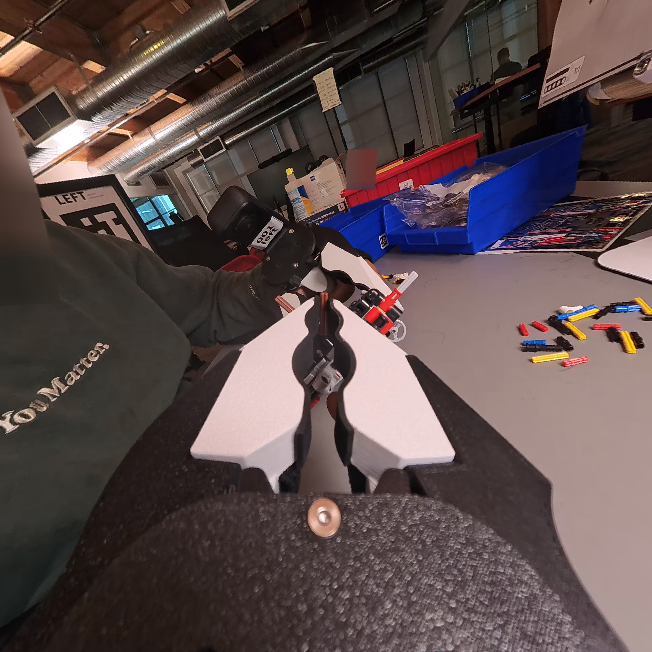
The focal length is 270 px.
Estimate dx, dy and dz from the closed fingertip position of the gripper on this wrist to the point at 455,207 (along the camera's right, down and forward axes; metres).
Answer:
(0.227, -0.192, 0.325)

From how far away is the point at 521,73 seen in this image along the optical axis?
2.36 m

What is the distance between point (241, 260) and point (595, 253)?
3.167ft

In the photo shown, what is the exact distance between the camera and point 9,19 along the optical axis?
237.5 centimetres

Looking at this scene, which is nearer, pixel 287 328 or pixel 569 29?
pixel 287 328

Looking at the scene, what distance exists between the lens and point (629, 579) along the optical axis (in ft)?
0.38

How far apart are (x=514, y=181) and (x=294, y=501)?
53.6cm

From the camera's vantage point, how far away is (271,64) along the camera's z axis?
4.46 m

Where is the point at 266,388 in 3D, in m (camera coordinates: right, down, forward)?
(-0.018, 0.019, 0.081)

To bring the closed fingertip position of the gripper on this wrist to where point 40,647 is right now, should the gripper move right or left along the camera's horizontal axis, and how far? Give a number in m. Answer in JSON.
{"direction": "left", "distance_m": 0.041}

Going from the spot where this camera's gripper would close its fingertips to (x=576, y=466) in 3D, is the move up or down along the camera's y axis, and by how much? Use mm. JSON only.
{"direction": "down", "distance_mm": 94}

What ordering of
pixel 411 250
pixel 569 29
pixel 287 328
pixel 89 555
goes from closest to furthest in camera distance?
pixel 89 555, pixel 287 328, pixel 569 29, pixel 411 250

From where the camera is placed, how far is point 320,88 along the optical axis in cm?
295.8

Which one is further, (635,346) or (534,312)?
(534,312)

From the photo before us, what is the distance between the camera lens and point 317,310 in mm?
123

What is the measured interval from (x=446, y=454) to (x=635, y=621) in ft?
0.43

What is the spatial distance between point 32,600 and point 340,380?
0.29 meters

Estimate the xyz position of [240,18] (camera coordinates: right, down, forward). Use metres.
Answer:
(-0.858, -3.098, 2.759)

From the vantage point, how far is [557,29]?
33.7cm

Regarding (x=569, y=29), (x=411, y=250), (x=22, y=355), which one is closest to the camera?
(x=22, y=355)

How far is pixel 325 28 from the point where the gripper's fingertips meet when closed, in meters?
6.34

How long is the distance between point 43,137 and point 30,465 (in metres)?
4.77

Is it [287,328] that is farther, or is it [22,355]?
[22,355]

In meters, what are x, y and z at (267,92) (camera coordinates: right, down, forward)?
(-1.054, -4.169, 4.892)

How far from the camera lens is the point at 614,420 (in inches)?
6.57

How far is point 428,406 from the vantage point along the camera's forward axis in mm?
76

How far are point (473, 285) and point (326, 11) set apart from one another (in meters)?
6.24
